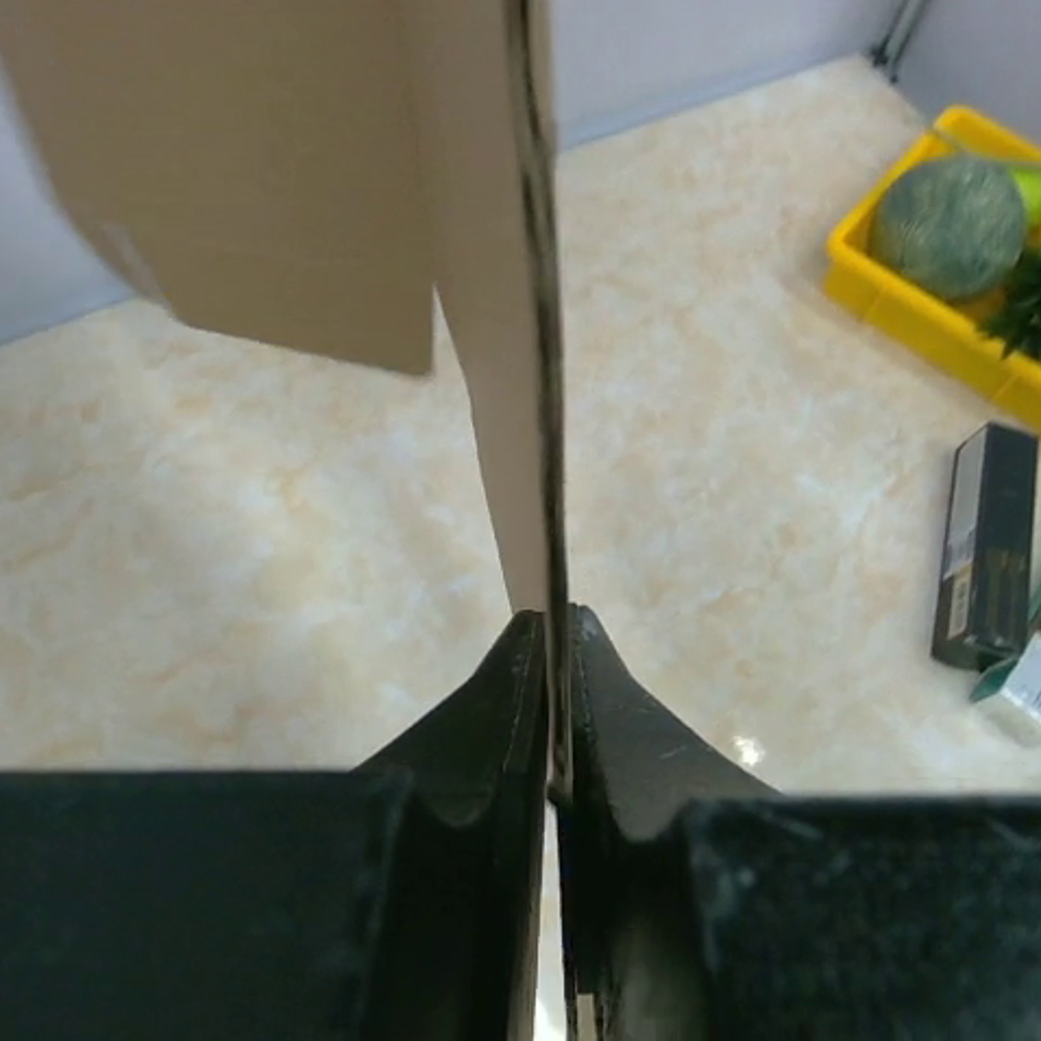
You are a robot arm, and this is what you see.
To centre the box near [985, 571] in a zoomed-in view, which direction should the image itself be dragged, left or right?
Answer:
left
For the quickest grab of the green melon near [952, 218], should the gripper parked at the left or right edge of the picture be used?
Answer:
right
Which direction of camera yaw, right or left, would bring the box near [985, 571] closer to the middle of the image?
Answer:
right
